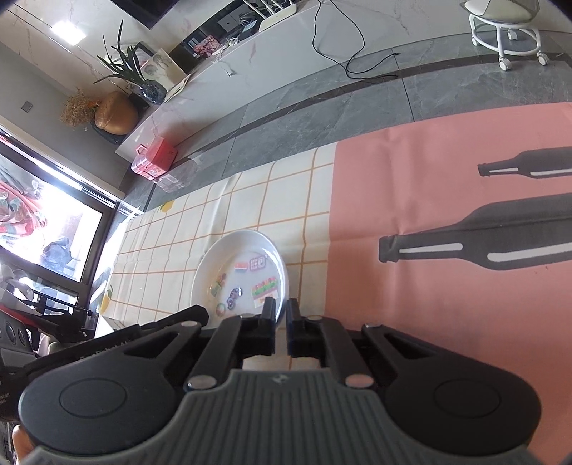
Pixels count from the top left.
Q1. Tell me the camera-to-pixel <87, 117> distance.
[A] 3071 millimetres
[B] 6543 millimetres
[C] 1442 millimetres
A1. C

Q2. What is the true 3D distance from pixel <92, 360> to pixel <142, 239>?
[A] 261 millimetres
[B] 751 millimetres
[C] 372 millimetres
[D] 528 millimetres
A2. C

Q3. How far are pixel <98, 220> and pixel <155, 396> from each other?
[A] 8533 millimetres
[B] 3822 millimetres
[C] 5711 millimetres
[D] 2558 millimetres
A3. D

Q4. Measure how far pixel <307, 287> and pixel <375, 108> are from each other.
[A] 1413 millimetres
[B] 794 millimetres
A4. B

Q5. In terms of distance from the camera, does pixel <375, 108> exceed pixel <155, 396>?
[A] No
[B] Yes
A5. B

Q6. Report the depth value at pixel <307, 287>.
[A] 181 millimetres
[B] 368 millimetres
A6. A

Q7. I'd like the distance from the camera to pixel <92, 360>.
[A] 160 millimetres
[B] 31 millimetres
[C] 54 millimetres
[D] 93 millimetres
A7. C

